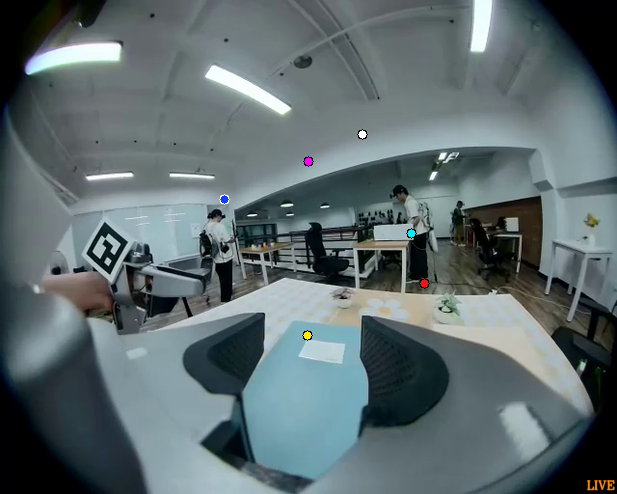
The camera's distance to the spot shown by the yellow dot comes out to 1.0 ft.
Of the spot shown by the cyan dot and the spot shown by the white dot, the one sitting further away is the spot shown by the white dot.
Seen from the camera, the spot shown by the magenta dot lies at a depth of 9.4 ft.
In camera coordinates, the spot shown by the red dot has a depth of 6.6 ft.
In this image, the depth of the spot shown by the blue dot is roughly 15.5 ft.
